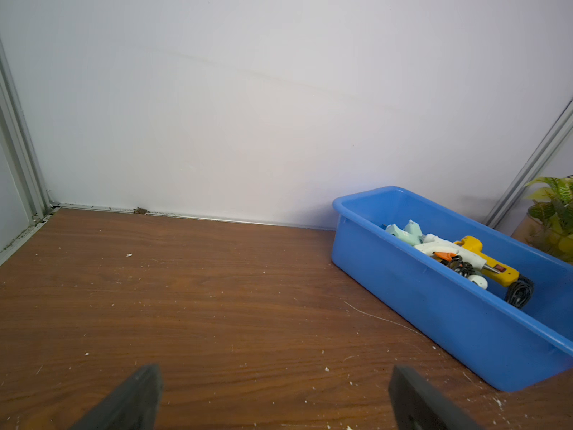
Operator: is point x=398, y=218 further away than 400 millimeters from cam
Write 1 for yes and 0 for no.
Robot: 1
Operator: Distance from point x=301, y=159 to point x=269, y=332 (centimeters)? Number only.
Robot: 36.9
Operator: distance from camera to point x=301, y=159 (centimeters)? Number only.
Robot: 57.7
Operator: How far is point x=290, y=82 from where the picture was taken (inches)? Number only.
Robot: 19.5
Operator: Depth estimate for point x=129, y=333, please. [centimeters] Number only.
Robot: 28.8
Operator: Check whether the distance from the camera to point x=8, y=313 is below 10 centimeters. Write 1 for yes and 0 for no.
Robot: 0
